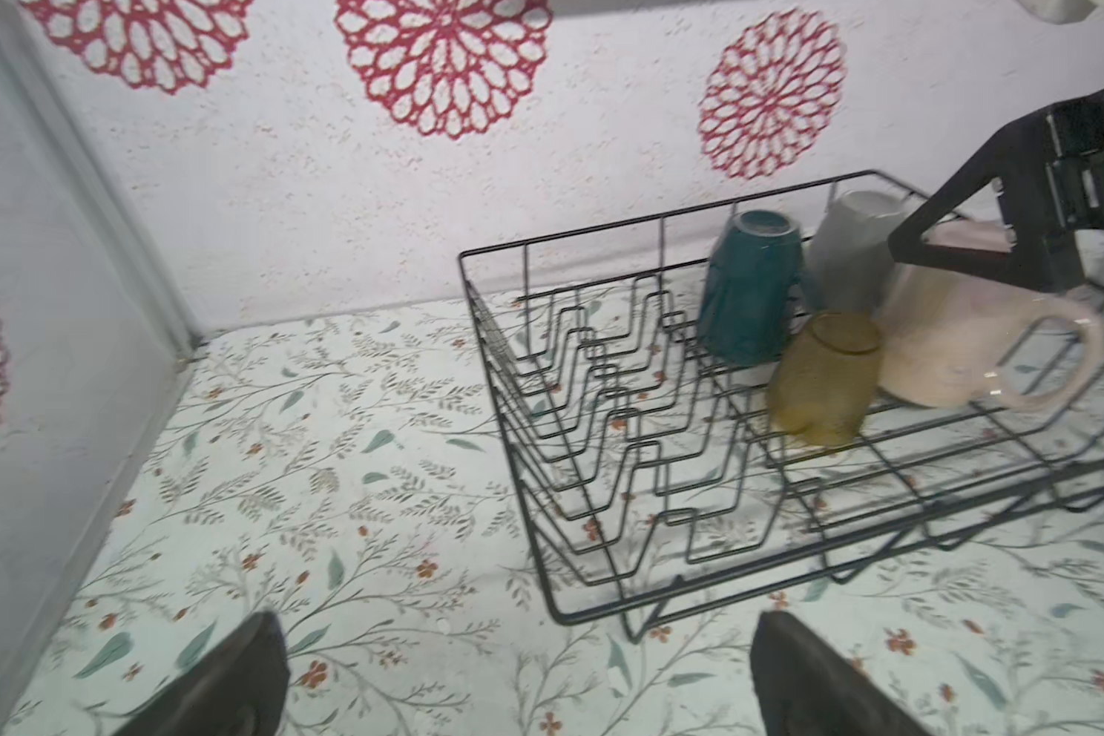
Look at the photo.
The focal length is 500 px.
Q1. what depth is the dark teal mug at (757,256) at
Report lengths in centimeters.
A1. 40.3 centimeters

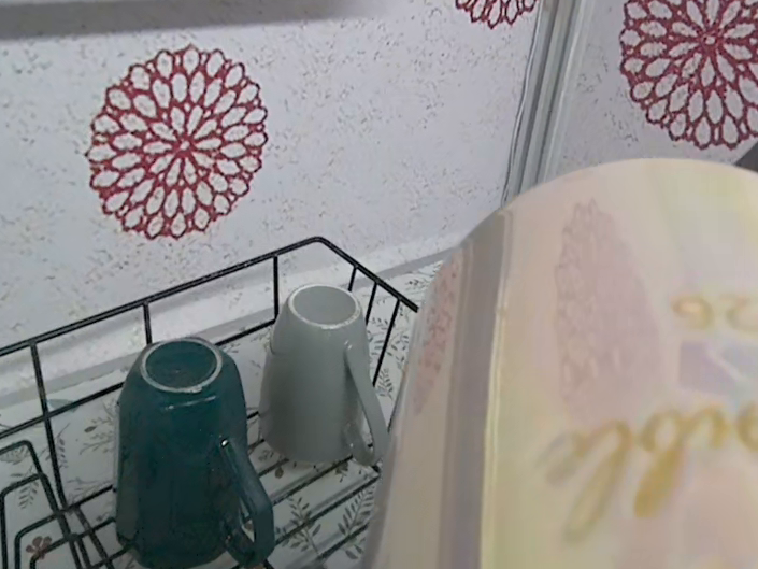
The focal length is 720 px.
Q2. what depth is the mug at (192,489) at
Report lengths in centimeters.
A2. 41.1 centimeters

